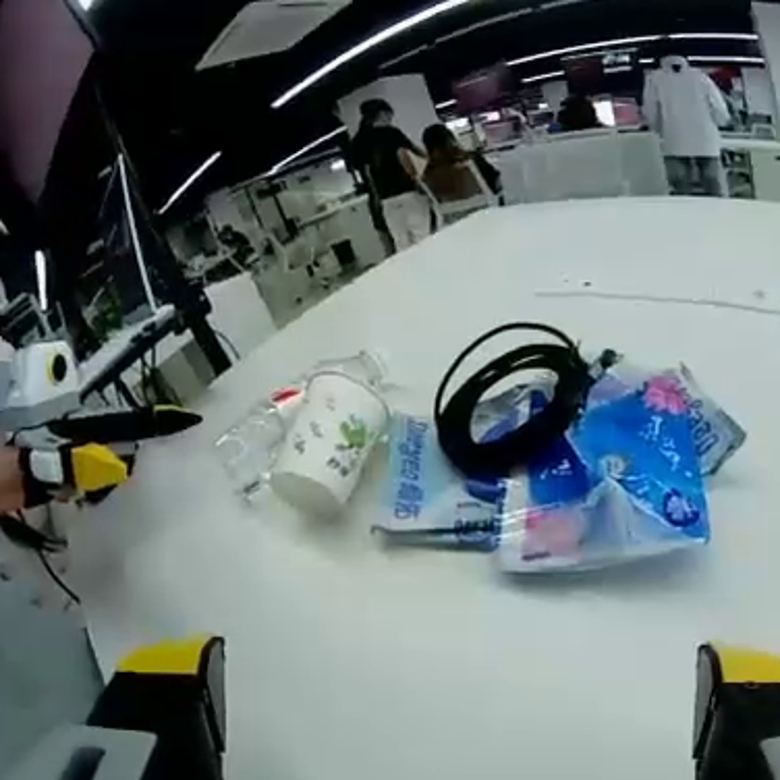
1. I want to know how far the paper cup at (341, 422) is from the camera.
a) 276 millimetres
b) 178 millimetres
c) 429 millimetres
a) 276 millimetres
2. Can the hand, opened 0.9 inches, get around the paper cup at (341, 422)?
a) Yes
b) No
b) No
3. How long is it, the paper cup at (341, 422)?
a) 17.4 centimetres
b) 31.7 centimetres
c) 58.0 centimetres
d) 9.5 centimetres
d) 9.5 centimetres
